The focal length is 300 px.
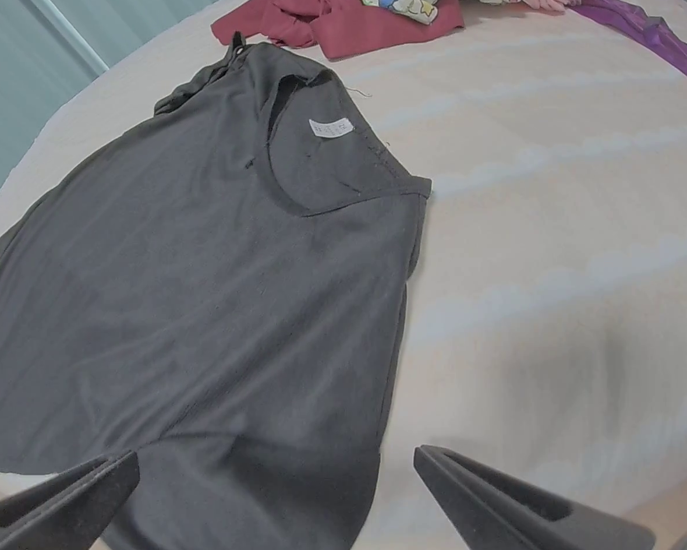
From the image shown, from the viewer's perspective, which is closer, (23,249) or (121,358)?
(121,358)

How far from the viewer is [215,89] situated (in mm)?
292

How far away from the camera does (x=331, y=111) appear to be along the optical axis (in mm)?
230

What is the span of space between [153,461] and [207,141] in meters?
0.265

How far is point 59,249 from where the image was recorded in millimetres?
243

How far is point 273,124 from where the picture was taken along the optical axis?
236 millimetres

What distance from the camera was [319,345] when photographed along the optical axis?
0.450ft

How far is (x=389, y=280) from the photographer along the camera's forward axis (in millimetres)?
149

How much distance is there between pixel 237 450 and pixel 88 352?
5.60 inches

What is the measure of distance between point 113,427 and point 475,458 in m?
0.193

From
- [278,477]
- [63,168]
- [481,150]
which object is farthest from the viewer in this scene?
[63,168]

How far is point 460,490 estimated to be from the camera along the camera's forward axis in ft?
0.224

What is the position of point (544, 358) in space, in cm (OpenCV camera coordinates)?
(8.8, 3.3, 11.9)

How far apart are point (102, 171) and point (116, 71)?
90.2 centimetres

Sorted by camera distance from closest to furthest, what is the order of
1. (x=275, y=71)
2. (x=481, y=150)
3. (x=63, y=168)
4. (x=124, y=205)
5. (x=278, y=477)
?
(x=278, y=477)
(x=481, y=150)
(x=124, y=205)
(x=275, y=71)
(x=63, y=168)

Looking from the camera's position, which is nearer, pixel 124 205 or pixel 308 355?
pixel 308 355

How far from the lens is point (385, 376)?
12.6 cm

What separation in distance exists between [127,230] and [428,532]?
294 millimetres

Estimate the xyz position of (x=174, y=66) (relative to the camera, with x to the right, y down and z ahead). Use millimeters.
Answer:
(-308, -429, 477)

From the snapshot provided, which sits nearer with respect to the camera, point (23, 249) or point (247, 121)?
point (247, 121)

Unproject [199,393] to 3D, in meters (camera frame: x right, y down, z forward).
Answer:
(-0.071, 0.060, 0.133)

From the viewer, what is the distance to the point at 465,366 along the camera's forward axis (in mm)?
125

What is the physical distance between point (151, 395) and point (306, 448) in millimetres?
94
